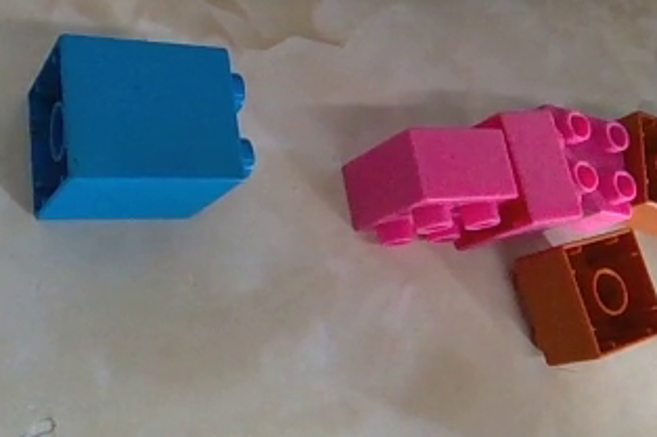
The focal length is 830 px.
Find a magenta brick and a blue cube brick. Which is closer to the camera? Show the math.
Magenta brick: pixel (429, 182), depth ≈ 20.0 cm
Blue cube brick: pixel (137, 139), depth ≈ 16.8 cm
Depths: 16.8 < 20.0
Closer: blue cube brick
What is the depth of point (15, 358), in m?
0.174
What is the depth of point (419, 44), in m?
0.258
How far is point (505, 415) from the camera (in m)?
0.227
